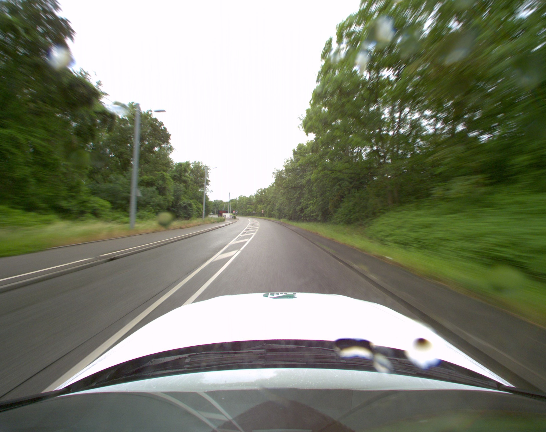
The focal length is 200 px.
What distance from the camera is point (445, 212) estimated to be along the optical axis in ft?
27.9

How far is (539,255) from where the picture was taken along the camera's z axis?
3913mm

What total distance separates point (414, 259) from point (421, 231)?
2464 millimetres

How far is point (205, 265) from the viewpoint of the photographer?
246 inches

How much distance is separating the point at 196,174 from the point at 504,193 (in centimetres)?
5776

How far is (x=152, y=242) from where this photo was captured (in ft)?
36.3

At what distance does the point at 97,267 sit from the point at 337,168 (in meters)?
14.5

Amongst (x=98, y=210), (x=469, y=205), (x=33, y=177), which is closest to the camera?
(x=469, y=205)

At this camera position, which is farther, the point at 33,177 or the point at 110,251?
the point at 33,177

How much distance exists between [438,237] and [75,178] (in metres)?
25.1

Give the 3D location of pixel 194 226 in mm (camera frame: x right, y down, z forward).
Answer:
(-9901, 1398, 24734)

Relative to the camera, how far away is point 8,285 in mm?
4295

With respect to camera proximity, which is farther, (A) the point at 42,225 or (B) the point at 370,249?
(A) the point at 42,225

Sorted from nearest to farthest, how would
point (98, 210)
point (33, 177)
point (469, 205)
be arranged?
point (469, 205), point (33, 177), point (98, 210)

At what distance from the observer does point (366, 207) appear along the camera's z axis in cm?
1758

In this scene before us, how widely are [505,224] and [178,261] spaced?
9651 mm

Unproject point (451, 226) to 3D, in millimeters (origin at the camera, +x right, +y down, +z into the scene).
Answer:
(5505, 348, 6440)

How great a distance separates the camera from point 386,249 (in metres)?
6.80

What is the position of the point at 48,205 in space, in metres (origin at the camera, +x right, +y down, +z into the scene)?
(-17.05, -0.69, 15.26)

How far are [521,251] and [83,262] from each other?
11.1m

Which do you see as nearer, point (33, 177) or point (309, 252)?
point (309, 252)

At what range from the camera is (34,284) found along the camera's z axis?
4679 millimetres

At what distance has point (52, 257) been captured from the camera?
6776 mm
